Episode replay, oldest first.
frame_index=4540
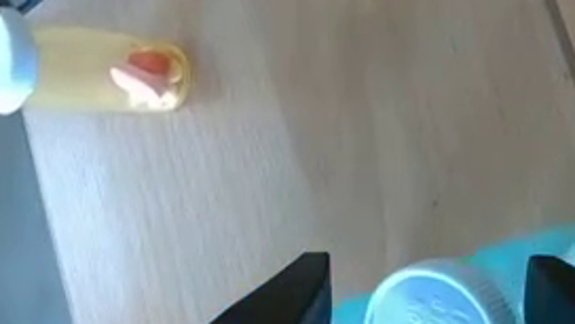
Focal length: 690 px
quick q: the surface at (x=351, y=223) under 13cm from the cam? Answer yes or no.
no
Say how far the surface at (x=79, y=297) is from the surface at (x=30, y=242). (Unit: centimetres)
178.3cm
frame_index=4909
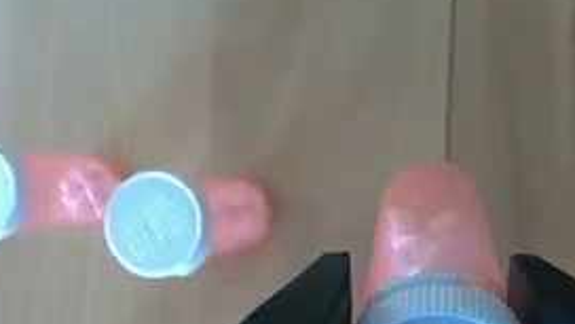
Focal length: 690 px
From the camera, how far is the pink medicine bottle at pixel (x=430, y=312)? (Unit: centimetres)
8.2cm
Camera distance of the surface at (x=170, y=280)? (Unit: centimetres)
24.2cm
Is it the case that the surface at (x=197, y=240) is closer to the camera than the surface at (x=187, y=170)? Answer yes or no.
yes
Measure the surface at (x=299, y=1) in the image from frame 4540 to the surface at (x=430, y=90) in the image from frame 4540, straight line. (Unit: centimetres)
4.8cm
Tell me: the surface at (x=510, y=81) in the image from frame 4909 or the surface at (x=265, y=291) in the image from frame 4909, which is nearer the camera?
the surface at (x=265, y=291) in the image from frame 4909
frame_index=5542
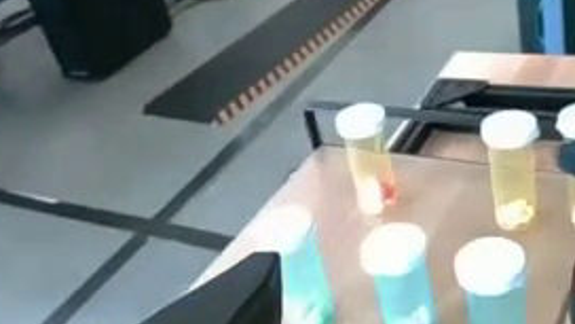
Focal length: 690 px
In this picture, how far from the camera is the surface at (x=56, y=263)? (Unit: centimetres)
219.5cm
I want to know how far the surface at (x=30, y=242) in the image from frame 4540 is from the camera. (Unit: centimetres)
193.2cm
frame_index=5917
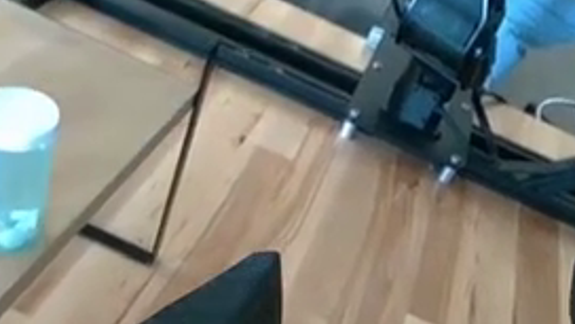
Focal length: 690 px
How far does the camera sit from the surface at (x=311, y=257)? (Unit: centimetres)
52.6cm
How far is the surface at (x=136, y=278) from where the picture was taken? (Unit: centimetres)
46.7cm
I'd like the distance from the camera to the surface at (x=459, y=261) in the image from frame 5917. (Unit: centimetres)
56.9cm
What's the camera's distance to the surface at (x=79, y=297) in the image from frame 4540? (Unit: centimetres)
26.2cm
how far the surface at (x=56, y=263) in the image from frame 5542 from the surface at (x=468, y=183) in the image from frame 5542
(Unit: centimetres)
199.2cm
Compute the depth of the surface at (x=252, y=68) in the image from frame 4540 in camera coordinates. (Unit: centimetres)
20.5cm
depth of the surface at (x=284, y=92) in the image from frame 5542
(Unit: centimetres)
282.0cm
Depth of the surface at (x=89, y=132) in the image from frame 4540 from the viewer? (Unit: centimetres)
25.4cm
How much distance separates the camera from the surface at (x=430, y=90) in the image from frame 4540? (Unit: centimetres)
17.0cm
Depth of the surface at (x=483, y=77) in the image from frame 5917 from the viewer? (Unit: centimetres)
62.3cm
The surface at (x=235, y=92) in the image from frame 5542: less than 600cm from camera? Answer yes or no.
yes
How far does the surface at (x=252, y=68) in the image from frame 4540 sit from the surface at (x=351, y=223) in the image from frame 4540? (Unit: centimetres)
5.5cm
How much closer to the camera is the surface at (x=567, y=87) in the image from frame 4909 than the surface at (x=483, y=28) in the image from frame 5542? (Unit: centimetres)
252.2cm
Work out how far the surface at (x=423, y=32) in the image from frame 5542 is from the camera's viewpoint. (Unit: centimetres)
296.4cm
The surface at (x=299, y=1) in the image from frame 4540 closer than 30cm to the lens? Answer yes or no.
yes
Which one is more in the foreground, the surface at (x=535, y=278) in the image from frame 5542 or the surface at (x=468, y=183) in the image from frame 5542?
the surface at (x=535, y=278) in the image from frame 5542
